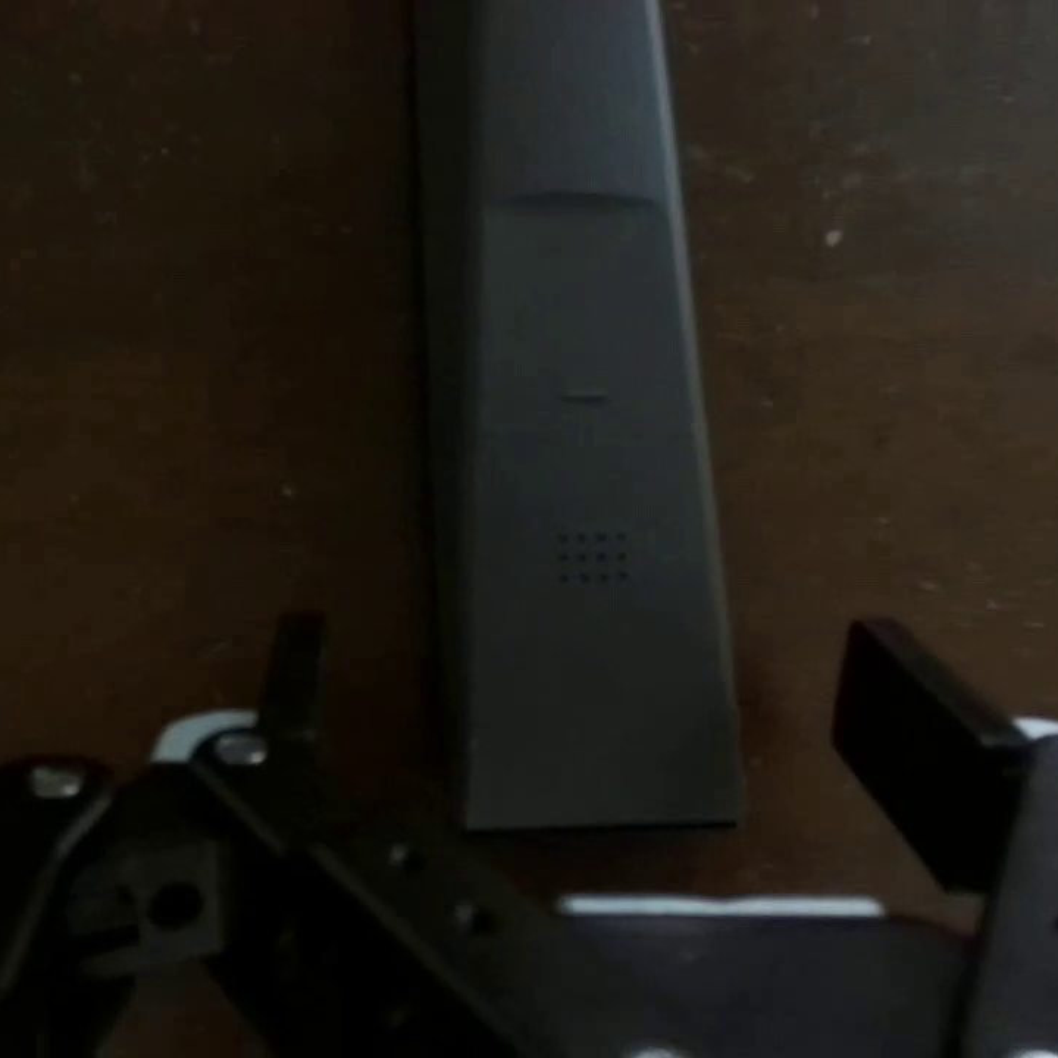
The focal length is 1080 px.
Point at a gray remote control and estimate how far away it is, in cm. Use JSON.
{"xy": [585, 441], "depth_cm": 16.9}
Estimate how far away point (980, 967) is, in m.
0.079
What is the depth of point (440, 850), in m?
0.095
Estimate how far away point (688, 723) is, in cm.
16.4
